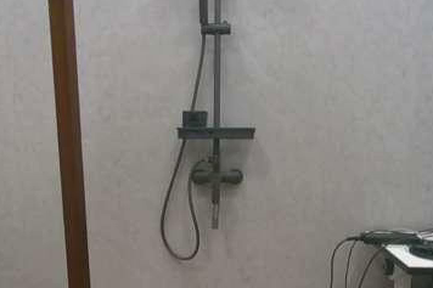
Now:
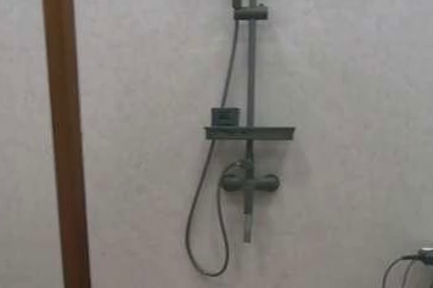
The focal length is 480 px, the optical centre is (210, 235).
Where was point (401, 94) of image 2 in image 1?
[346, 99]
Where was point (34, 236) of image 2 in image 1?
[22, 226]
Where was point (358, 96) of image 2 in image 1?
[309, 101]
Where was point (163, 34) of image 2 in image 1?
[139, 45]
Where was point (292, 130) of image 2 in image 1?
[253, 130]
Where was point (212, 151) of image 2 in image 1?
[183, 149]
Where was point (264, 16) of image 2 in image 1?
[228, 31]
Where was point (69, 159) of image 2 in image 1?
[72, 154]
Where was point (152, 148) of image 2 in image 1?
[130, 147]
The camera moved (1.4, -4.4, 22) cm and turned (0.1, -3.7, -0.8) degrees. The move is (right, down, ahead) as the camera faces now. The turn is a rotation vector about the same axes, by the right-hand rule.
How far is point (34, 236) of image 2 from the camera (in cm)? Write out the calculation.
Same point in image 1: (22, 226)
Lens distortion: small
Corrected for the turn = (22, 226) rotated by (-0.1, 3.7, 0.8) degrees = (57, 225)
Parallax in x = 57 - 34 = 23 px
Pixels from centre = 57 - 210 = -153 px
Depth = (focal length × move right - pixels from centre × move ahead) / parallax = (480 × 1.4 - (-153) × 22) / 23 = (672 - (-3366)) / 23 = 4038 / 23 = 175.6 cm
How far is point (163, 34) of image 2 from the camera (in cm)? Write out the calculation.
Same point in image 1: (139, 45)
Lens distortion: small
Corrected for the turn = (139, 45) rotated by (-0.1, 3.7, 0.8) degrees = (173, 47)
Parallax in y = 47 - 34 = 13 px
Pixels from centre = 47 - 235 = -188 px
Depth = (focal length × move down - pixels from centre × move ahead) / parallax = (480 × (-4.4) - (-188) × 22) / 13 = (-2112 - (-4136)) / 13 = 2024 / 13 = 155.7 cm
